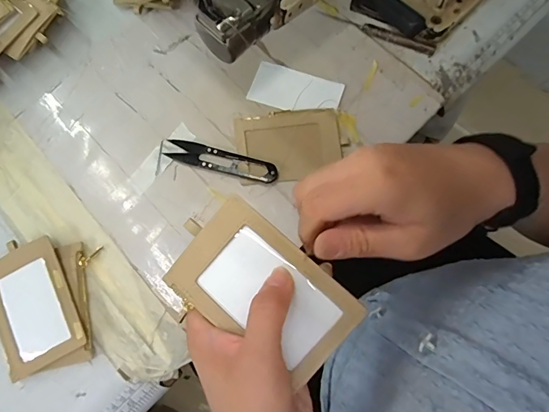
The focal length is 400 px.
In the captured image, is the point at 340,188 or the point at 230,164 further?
the point at 230,164

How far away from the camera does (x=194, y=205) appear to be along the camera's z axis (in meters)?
0.410

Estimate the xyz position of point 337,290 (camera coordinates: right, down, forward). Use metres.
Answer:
(0.038, 0.051, 0.243)

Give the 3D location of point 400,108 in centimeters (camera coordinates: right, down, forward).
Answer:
(14.3, -11.1, 45.3)

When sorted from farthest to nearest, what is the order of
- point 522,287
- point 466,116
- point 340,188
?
1. point 466,116
2. point 522,287
3. point 340,188

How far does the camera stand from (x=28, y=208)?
40.0cm

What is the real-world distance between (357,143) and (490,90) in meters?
1.163

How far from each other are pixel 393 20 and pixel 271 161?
219 millimetres

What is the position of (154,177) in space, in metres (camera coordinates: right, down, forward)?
(-0.127, -0.030, 0.413)

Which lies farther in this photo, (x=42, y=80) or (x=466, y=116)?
(x=466, y=116)

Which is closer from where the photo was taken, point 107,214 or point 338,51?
point 107,214

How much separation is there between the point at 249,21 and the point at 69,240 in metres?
0.272

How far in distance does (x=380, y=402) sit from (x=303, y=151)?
9.52 inches

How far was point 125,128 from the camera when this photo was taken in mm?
426

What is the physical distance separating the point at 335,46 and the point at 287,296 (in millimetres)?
337

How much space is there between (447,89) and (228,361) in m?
0.393

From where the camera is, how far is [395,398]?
28.4 centimetres

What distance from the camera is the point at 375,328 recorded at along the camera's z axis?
0.382 meters

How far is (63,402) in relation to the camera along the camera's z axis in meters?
0.355

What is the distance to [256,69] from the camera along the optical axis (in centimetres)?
45.0

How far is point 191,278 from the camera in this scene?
253 millimetres

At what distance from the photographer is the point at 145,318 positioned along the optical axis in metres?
0.378

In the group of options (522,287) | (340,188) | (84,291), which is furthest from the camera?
(84,291)
